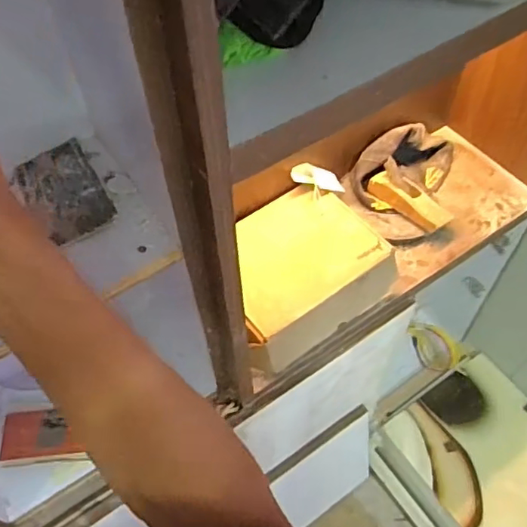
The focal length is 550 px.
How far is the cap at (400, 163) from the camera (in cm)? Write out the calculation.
Edges: (440, 136), (372, 227)
True span ~ 20.8 cm
Span in pixels = sqrt((440 - 372)**2 + (227 - 136)**2) = 114 px
Depth = focal length * true span / span in pixels = 550 * 20.8 / 114 = 100.4 cm
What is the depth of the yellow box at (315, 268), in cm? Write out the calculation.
Edges: (250, 353), (394, 252)
True span ~ 29.0 cm
Span in pixels = sqrt((394 - 250)**2 + (353 - 252)**2) = 176 px
Depth = focal length * true span / span in pixels = 550 * 29.0 / 176 = 90.6 cm
